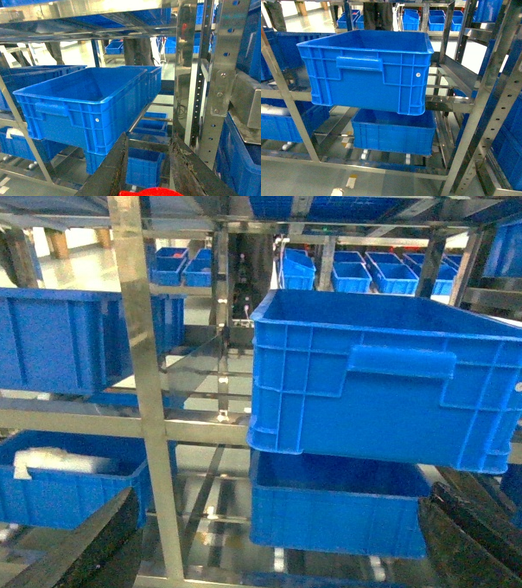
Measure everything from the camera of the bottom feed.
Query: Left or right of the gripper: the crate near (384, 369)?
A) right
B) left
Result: A
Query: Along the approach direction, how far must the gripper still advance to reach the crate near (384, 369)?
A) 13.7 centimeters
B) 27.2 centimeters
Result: B
